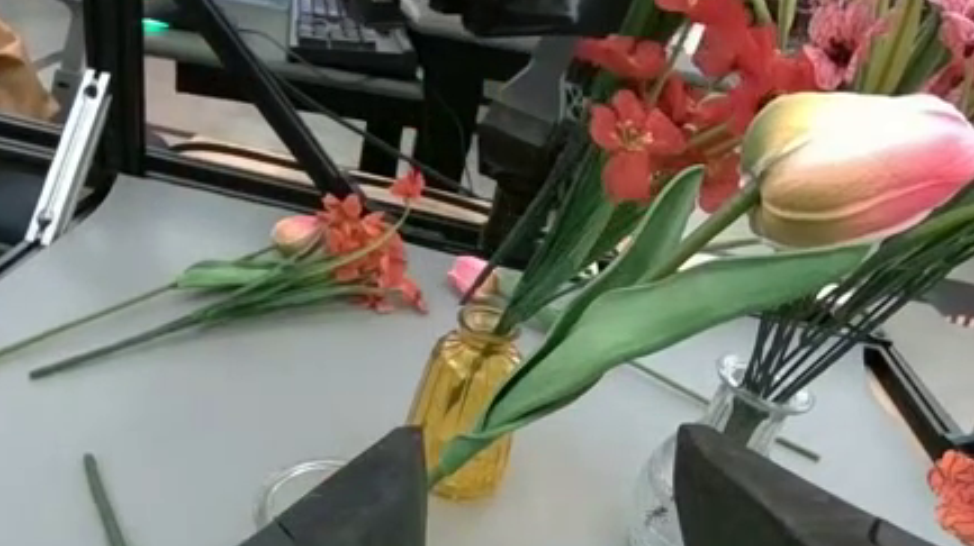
Q: What is the two-direction offset between the gripper axis and the pale pink tulip bud seen at (862,160)?
A: Approximately 0.061 m to the right and 0.039 m up.
Q: Advance the TCP 0.02 m along its approach direction: would it remain short of the pale pink tulip bud seen at (862,160)?
A: Yes.
Q: Would you say the yellow vase is less than 0.6 m from the gripper's fingertips?
A: Yes.
